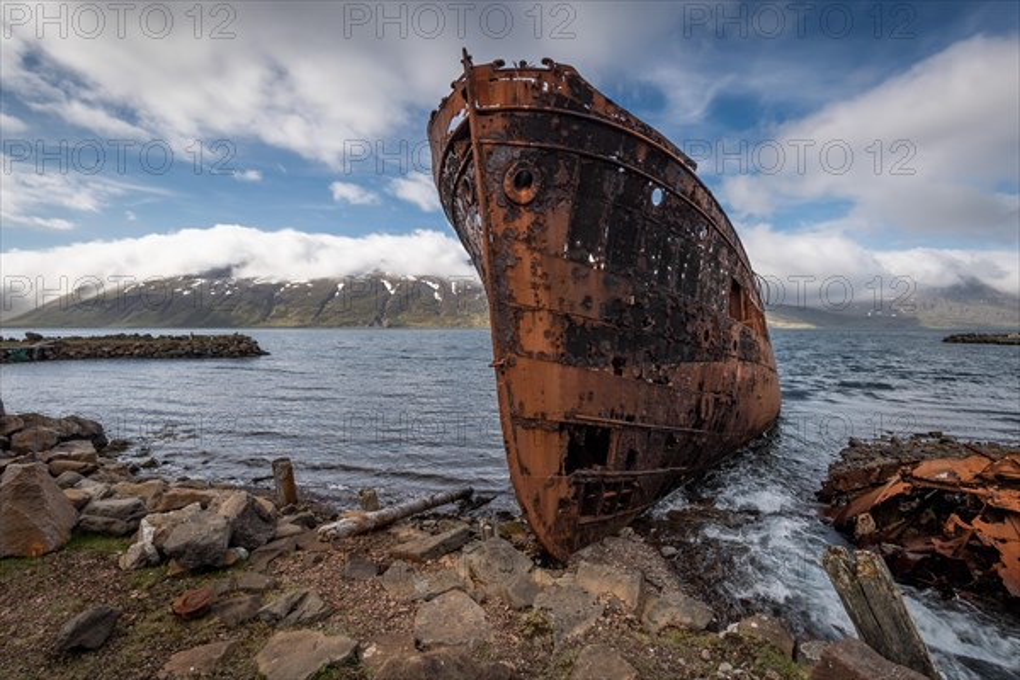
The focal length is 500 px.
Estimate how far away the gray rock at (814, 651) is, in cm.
491.4
